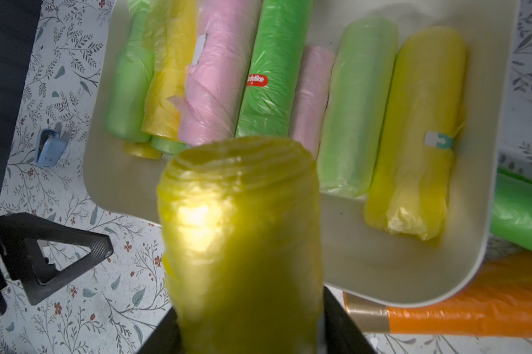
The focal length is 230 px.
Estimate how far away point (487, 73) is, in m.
0.15
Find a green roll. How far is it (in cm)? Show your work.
Pixel: (266, 107)
Edge pixels: (252, 55), (300, 64)
Apparent size = sqrt((300 - 252)^2 + (64 - 55)^2) = 49 px
Actual size ≈ 4.0 cm
Distance = focal length * actual size / apparent size = 230 * 4.0 / 49 = 18.8 cm
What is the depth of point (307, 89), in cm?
20.6
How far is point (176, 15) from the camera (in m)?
0.21
